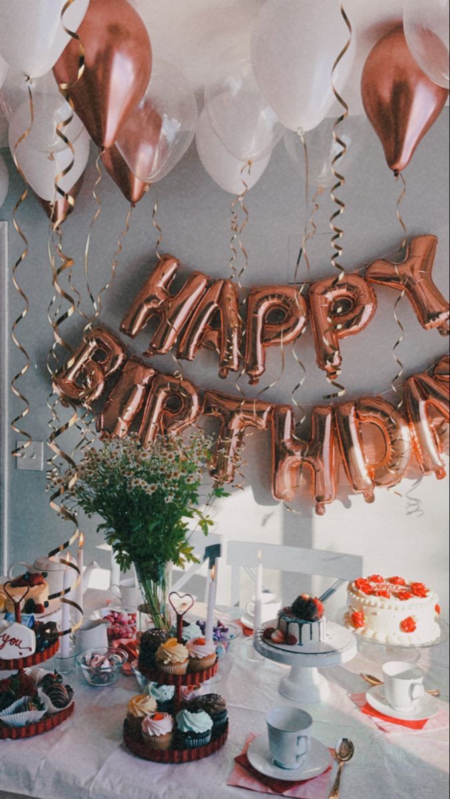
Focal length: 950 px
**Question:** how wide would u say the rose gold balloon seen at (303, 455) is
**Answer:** roughly 23cm

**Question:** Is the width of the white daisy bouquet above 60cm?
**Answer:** No.

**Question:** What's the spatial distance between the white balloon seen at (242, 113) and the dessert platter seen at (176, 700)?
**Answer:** ~155cm

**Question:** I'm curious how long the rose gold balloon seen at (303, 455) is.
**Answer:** Maybe 41cm.

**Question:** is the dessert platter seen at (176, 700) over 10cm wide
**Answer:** Yes.

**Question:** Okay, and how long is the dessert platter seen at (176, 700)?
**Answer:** My estimate is 38cm.

